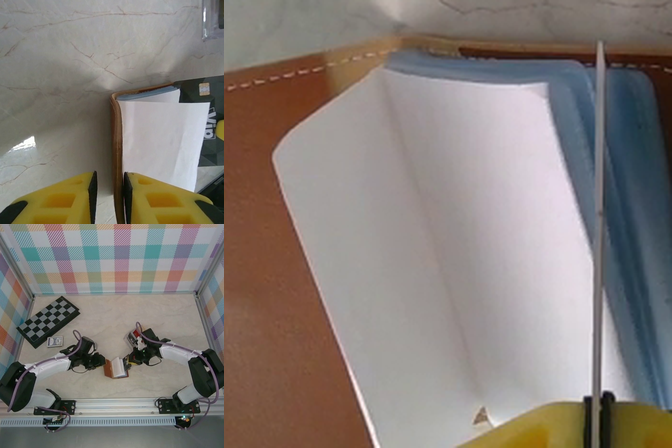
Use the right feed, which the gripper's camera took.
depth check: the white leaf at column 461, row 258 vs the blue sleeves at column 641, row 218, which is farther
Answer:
The white leaf
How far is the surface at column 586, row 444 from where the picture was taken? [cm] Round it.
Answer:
8 centimetres
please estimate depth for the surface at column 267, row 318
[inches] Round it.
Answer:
7 inches
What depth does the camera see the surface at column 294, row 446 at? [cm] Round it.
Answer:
20 centimetres
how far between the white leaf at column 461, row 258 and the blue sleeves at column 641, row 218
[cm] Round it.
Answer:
4 centimetres
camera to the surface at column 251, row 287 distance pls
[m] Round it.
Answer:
0.18 metres
